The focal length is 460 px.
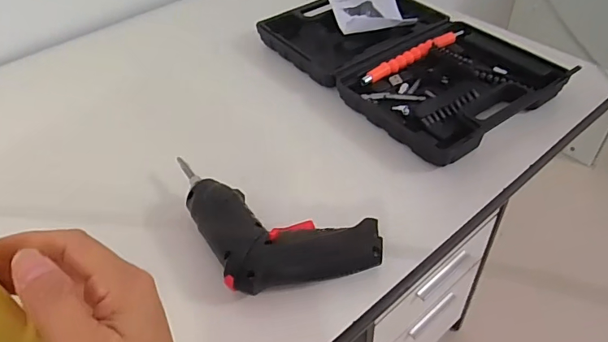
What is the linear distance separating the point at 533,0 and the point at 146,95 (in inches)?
52.87

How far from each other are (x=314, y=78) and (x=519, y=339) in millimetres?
1380

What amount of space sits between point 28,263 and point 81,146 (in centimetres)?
33.7

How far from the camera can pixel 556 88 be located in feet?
1.672

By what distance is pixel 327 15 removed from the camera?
0.640 meters

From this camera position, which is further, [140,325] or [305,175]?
[305,175]

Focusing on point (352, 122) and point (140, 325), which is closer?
point (140, 325)

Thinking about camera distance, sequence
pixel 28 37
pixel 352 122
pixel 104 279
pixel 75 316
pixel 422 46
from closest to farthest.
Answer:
pixel 75 316, pixel 104 279, pixel 352 122, pixel 422 46, pixel 28 37

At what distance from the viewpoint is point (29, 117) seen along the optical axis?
57.1cm

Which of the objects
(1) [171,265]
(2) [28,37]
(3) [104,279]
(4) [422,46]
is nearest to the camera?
(3) [104,279]

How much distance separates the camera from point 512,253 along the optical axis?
61.88 inches

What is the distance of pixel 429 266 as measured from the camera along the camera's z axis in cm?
39.5

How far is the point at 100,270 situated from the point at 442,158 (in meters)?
0.326

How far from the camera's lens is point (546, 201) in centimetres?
145.9

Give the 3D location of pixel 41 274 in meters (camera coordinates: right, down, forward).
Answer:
(-0.123, 0.048, 0.218)

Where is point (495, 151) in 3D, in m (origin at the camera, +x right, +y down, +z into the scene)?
(0.216, -0.022, 0.510)

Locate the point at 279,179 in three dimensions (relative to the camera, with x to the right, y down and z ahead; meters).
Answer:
(-0.025, 0.009, 0.457)

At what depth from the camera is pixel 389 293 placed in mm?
364

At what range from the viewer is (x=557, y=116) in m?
0.513

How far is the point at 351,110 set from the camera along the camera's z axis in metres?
0.519

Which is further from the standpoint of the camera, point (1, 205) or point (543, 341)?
point (543, 341)

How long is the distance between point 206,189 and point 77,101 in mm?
316

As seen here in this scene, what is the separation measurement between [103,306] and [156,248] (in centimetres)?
19.9
